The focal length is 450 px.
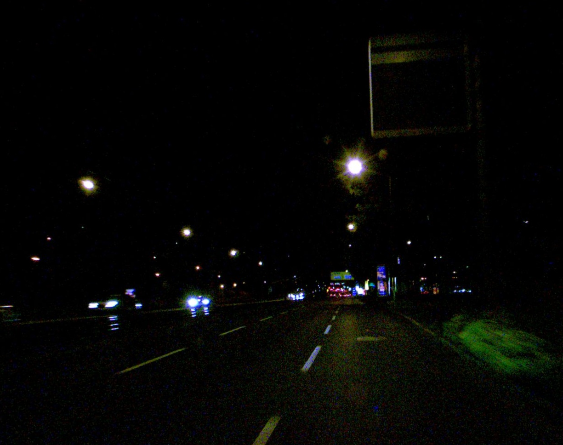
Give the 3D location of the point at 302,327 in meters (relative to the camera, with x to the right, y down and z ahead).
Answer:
(0.72, 3.72, 15.95)

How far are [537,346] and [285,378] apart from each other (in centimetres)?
409

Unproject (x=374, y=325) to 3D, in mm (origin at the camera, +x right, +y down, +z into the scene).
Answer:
(3355, 3649, 15622)

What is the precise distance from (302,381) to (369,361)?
204 centimetres

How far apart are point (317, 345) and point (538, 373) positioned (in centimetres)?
633

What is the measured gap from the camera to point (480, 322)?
27.0 feet

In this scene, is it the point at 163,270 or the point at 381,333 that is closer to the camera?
the point at 381,333

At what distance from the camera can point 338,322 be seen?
58.0 ft

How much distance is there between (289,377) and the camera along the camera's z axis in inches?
280

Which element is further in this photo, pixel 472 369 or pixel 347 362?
pixel 347 362

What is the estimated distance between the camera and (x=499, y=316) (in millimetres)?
9246

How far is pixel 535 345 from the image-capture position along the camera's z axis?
6174 mm

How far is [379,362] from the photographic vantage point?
26.5 feet

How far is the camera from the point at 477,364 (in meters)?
7.28

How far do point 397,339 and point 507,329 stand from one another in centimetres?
426

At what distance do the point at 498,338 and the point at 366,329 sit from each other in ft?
21.9

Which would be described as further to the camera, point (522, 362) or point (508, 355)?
point (508, 355)

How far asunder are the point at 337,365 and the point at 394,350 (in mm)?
2151

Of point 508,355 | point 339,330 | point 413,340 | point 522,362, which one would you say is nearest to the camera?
point 522,362

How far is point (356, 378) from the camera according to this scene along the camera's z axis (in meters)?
6.83

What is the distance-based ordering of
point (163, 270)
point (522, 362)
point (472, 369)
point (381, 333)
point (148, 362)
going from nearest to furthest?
point (522, 362)
point (472, 369)
point (148, 362)
point (381, 333)
point (163, 270)

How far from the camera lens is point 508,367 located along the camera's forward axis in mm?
5777

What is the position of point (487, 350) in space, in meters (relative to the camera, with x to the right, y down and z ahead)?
(3.44, 2.10, 6.86)
